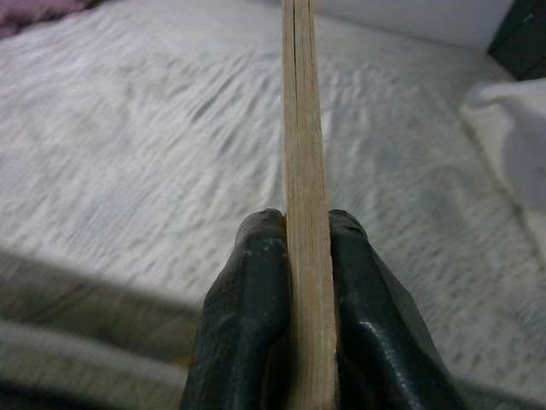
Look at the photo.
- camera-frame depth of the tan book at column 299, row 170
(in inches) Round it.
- 3 in
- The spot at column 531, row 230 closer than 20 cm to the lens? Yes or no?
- no
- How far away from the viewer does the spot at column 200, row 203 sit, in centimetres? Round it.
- 40 cm
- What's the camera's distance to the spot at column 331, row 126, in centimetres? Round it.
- 62 cm
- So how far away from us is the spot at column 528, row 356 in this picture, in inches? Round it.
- 13 in
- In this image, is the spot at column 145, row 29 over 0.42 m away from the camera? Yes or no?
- yes
